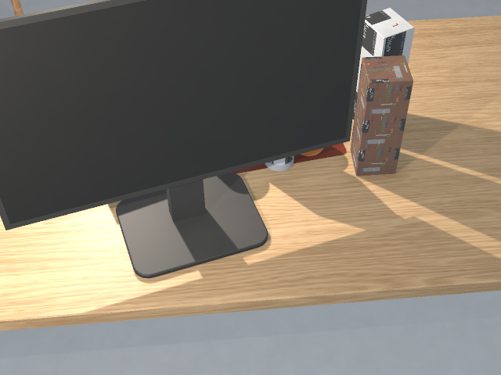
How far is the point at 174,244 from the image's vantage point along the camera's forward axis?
3.797ft

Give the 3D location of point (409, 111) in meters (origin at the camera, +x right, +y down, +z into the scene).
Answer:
(0.300, -0.144, 1.384)

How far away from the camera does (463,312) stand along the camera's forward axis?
80.43 inches

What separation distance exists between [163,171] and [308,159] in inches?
12.27

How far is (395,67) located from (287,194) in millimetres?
275

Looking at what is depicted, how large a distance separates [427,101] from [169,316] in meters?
0.653

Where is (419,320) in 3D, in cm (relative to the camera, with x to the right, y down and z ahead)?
(46.7, 36.8, 202.7)

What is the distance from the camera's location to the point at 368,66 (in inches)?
45.20

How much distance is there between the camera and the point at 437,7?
10.086 feet

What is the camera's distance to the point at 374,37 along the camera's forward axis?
119.7cm

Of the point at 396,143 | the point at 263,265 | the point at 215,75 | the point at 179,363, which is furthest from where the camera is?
the point at 179,363

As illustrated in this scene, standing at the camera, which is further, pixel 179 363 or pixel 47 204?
pixel 179 363

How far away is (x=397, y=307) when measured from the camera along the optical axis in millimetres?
2057

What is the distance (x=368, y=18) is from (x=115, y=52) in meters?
0.483

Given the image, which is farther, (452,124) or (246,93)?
(452,124)

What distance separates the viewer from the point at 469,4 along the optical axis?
3.088m

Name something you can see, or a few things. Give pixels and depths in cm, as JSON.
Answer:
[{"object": "box", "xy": [380, 114], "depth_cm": 116.8}]

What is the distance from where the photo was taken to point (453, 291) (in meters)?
1.127
